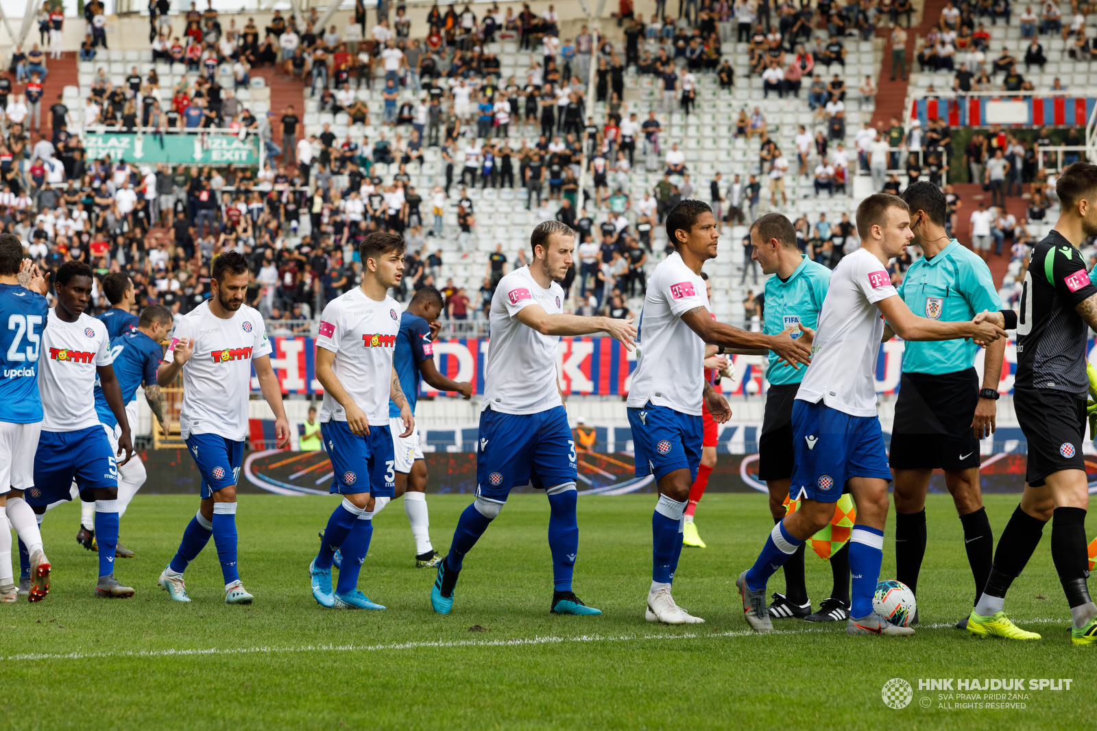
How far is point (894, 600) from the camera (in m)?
12.227
